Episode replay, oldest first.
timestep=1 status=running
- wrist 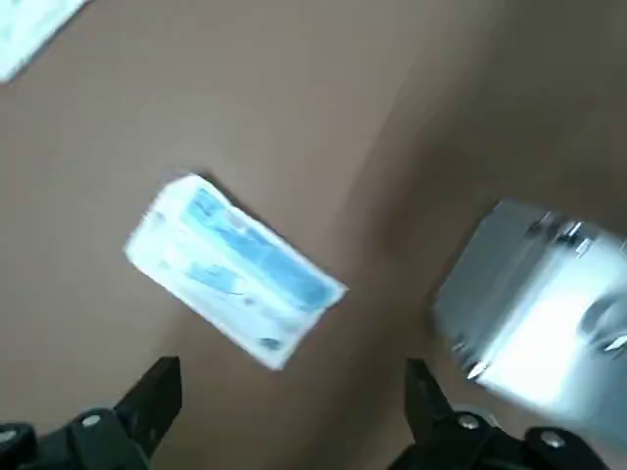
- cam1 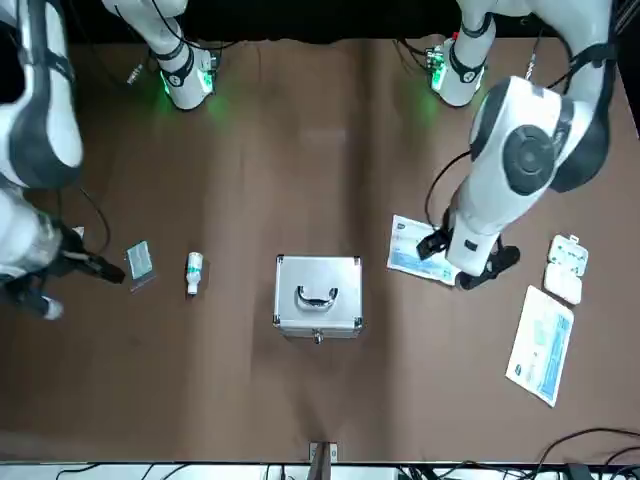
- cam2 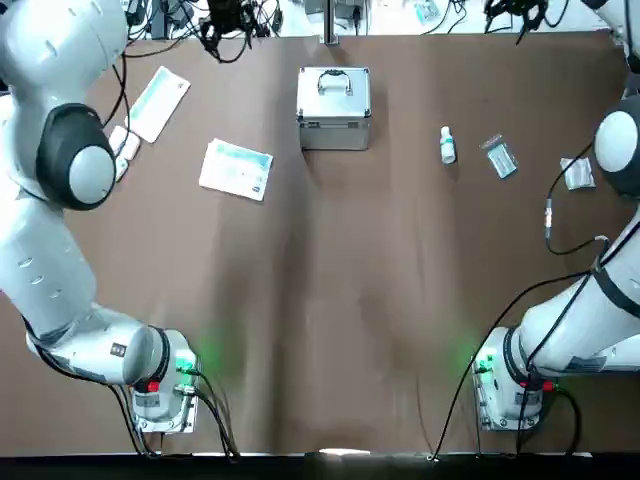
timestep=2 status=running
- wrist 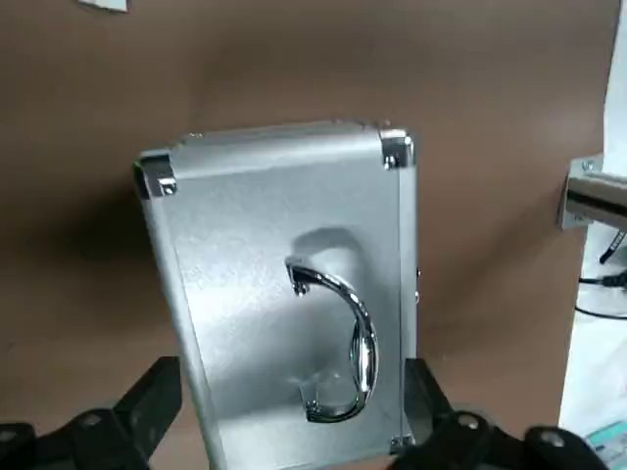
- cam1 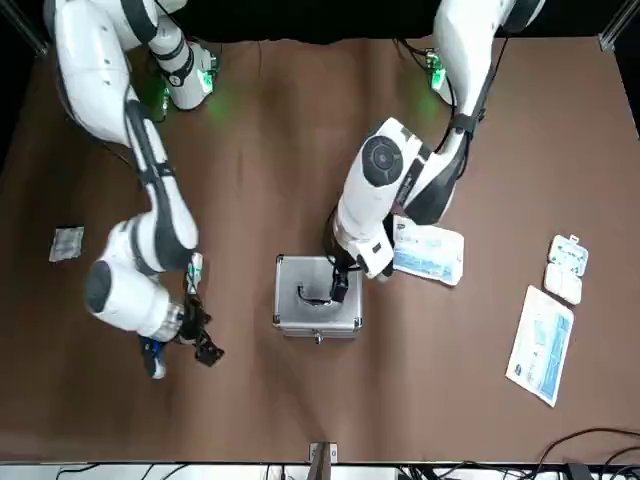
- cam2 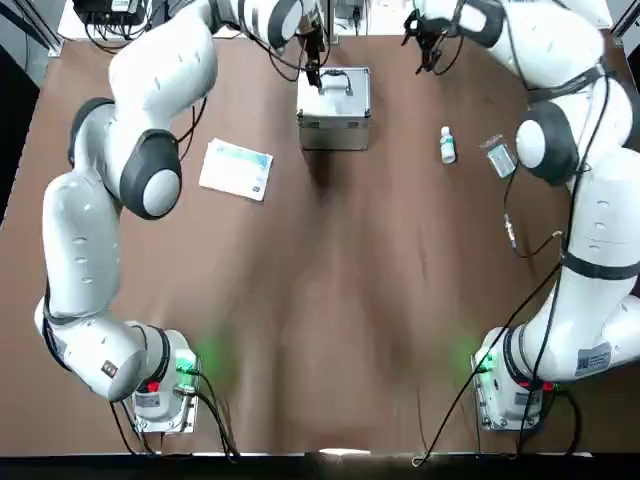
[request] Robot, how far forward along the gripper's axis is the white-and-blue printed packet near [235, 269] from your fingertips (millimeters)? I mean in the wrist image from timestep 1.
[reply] 305 mm
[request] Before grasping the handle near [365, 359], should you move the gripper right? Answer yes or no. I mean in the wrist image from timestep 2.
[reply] Yes
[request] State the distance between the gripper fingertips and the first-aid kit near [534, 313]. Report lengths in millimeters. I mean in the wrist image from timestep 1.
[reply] 245 mm
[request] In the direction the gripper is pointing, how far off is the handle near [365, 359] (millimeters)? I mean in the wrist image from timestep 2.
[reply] 72 mm
